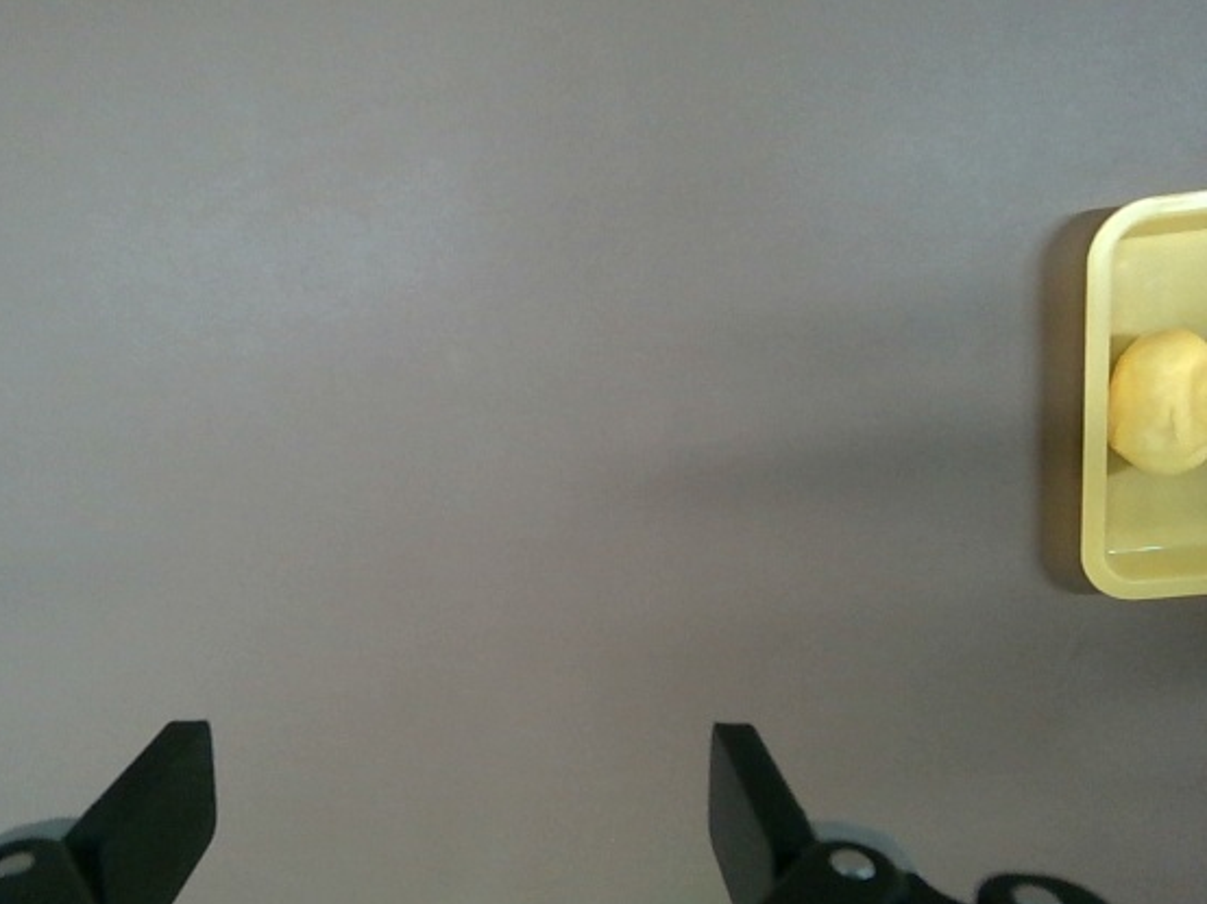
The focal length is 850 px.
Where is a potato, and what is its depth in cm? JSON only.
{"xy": [1164, 395], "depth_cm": 52.0}
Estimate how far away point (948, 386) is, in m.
0.566
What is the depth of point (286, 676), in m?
0.647
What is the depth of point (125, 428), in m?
0.620
